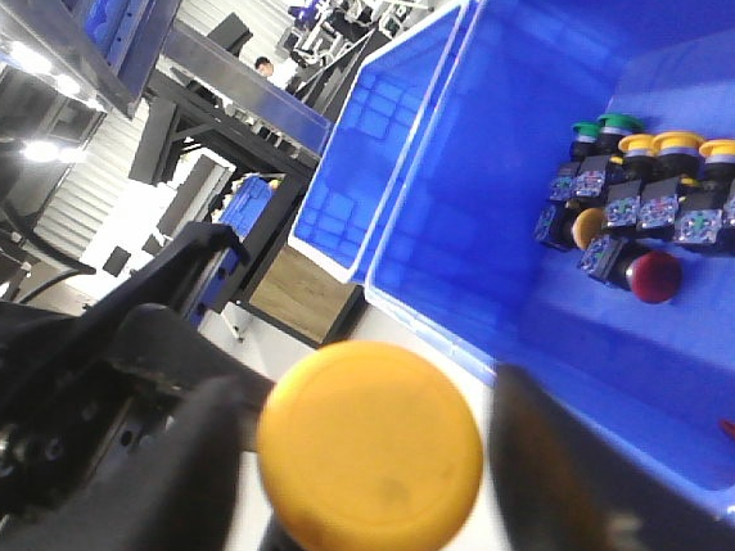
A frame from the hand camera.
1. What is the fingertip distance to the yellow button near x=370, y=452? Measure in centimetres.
1.9 centimetres away.
